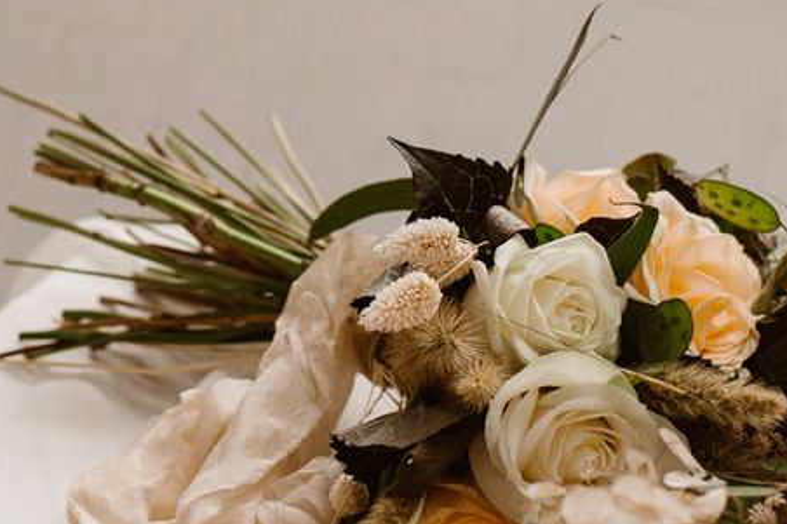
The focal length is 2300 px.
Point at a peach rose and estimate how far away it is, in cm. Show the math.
Pixel: (702, 281)
Edge pixels: (652, 194), (746, 359)
Size in the image = √((746 − 652)² + (359 − 194)²) = 190 px
Physical size ≈ 6.6 cm
Depth = focal length × physical size ÷ size in the image = 2300 × 6.6 ÷ 190 = 79.9 cm
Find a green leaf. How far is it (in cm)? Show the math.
Pixel: (554, 89)
Edge pixels: (514, 173), (596, 7)
Size in the image = √((596 − 514)² + (173 − 7)²) = 185 px
Physical size ≈ 6.8 cm
Depth = focal length × physical size ÷ size in the image = 2300 × 6.8 ÷ 185 = 84.5 cm
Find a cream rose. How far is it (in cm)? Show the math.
Pixel: (566, 434)
Edge pixels: (469, 455), (660, 418)
Size in the image = √((660 − 469)² + (455 − 418)²) = 195 px
Physical size ≈ 6.4 cm
Depth = focal length × physical size ÷ size in the image = 2300 × 6.4 ÷ 195 = 75.5 cm
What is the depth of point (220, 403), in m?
0.89
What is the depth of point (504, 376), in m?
0.78
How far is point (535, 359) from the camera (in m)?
0.77
